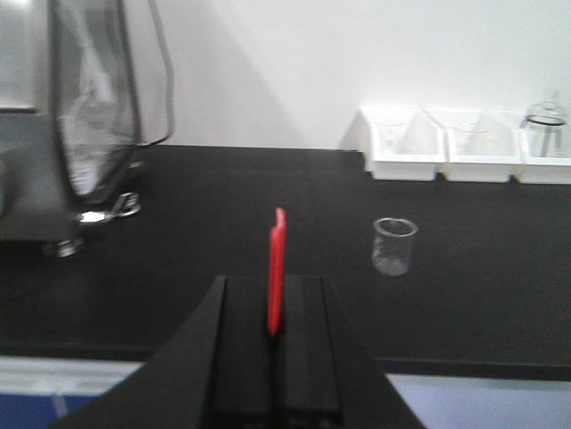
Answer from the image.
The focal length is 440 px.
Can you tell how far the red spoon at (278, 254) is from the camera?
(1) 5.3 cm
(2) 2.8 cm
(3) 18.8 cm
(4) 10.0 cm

4

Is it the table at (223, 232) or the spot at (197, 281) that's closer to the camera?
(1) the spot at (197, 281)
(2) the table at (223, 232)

1

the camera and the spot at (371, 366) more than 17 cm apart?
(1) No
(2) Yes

1

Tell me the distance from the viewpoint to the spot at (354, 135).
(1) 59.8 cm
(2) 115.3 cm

2

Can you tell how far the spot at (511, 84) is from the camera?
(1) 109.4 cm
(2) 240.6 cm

1

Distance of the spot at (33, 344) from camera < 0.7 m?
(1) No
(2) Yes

2

